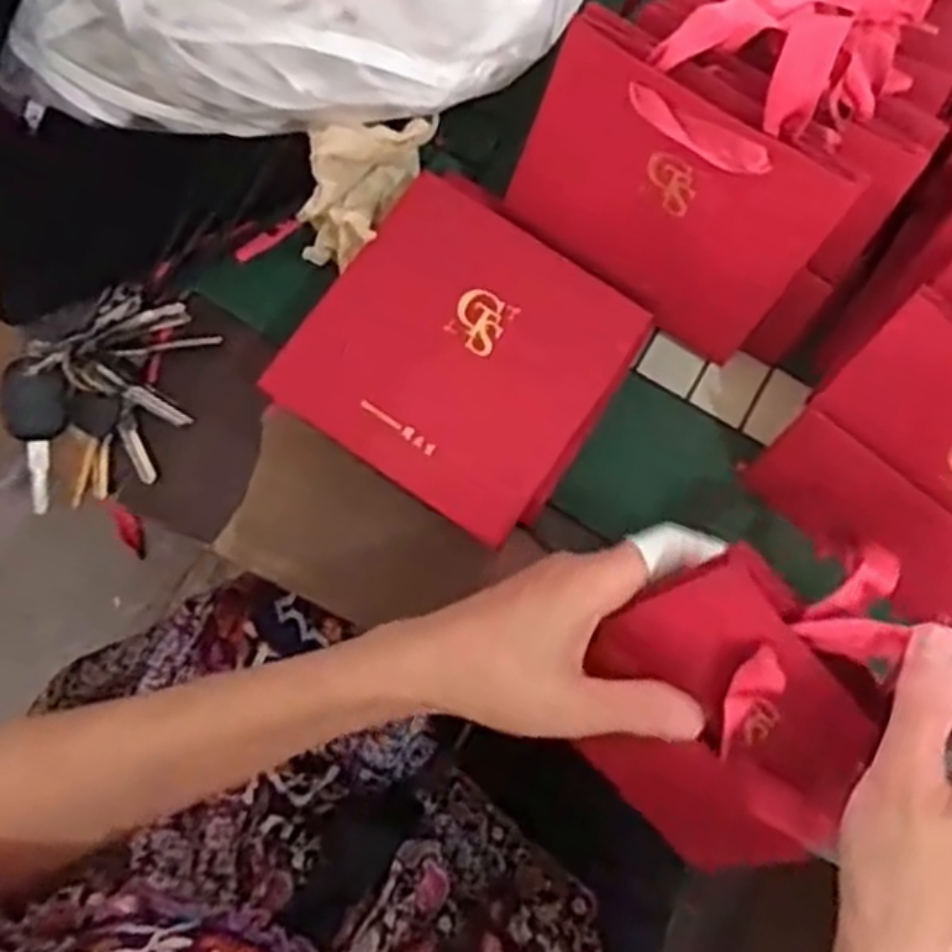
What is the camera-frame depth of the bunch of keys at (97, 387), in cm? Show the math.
Edge pixels: (110, 291), (110, 498)
Physical size across the view ≈ 10.7 cm
Apparent size = 498 − 291 = 207 px
Focal length ≈ 990 px
Depth = focal length × physical size / apparent size = 990 × 10.7 / 207 = 51.2 cm
